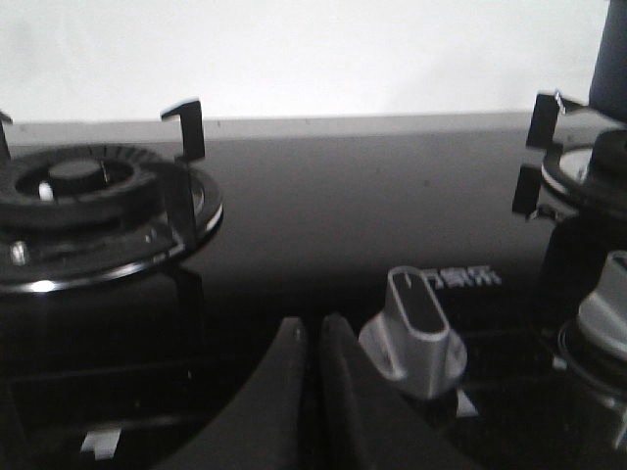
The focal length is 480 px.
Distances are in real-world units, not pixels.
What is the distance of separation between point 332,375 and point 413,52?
1.800ft

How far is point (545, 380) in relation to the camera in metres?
0.199

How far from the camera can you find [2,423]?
0.179 m

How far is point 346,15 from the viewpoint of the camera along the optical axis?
542 millimetres

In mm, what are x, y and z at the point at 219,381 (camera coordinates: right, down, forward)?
(-39, 68, 199)

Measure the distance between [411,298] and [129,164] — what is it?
0.239m

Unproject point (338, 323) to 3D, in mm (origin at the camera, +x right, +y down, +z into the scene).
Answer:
(5, 23, 101)

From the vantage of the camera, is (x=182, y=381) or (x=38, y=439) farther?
(x=182, y=381)

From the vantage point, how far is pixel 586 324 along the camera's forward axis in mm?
208

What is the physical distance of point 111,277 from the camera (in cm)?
26.2

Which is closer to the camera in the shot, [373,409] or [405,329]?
[373,409]

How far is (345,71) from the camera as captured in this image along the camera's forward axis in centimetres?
57.0

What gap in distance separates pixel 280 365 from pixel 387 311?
0.114 meters

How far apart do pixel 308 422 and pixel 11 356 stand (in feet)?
0.589

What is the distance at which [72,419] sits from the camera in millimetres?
182

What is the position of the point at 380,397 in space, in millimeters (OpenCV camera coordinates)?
(10, 27, 71)

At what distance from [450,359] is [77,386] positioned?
0.484ft

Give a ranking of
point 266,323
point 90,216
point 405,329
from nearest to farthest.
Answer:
point 405,329, point 266,323, point 90,216

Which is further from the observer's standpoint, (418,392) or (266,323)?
(266,323)

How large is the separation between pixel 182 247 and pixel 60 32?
0.354 m

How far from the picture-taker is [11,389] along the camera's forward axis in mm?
195

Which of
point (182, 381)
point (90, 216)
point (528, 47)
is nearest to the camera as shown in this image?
point (182, 381)

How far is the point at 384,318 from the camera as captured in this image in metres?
0.196
